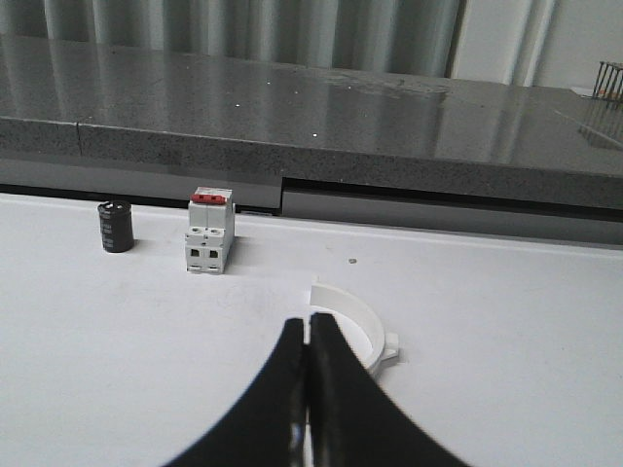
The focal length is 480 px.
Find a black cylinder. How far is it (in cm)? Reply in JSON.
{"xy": [118, 227], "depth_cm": 47.1}
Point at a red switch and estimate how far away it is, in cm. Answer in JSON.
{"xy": [209, 231], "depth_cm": 45.7}
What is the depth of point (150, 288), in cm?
44.1
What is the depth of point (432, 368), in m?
0.378
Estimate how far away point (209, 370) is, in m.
0.357
